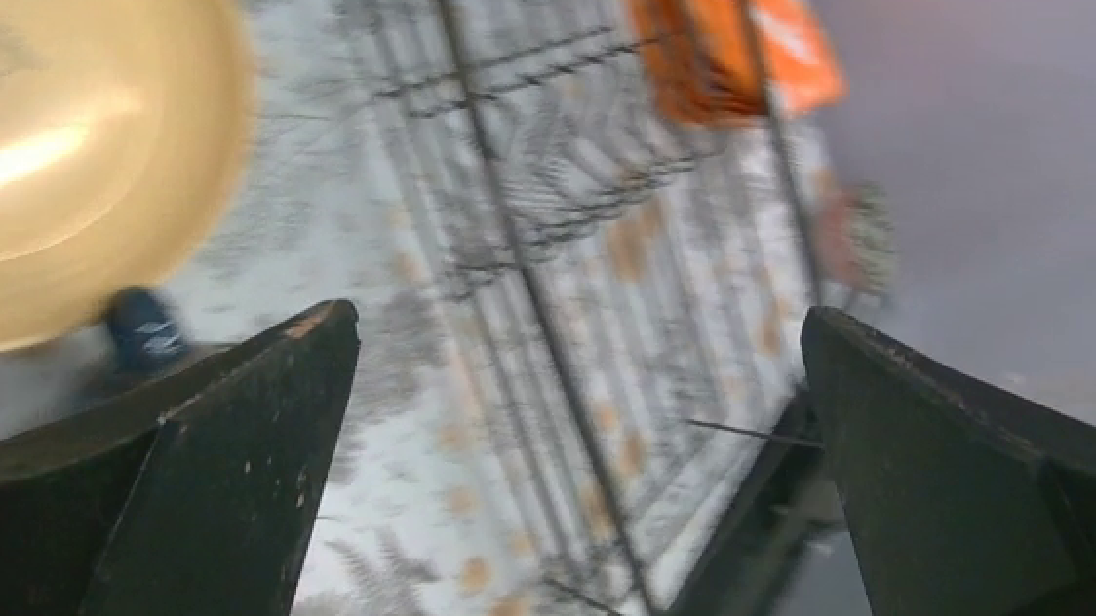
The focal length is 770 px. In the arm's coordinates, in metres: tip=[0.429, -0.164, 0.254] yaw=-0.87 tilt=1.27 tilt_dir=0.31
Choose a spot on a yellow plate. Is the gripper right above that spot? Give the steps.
Yellow plate: at (114, 53)
Spot straight below the gripper: (127, 350)
Error right in the picture ~ -0.021 m
Error up in the picture ~ 0.115 m
Picture right, in the arm's axes = (cos(yaw), sin(yaw)) = (cos(-0.87), sin(-0.87)) = (0.645, -0.764)
Picture up, in the arm's axes = (-sin(yaw), cos(yaw)) = (0.764, 0.645)
Move = error right * picture right + error up * picture up = -0.021 * (0.645, -0.764) + 0.115 * (0.764, 0.645) = (0.074, 0.090) m
New position = tip + move = (0.429, -0.164) + (0.074, 0.090) = (0.503, -0.074) m
Distance to move = sqrt(0.074**2 + 0.090**2) = 0.117 m
Lined up (within 0.02 m)? 0.117 >= 0.02, so no
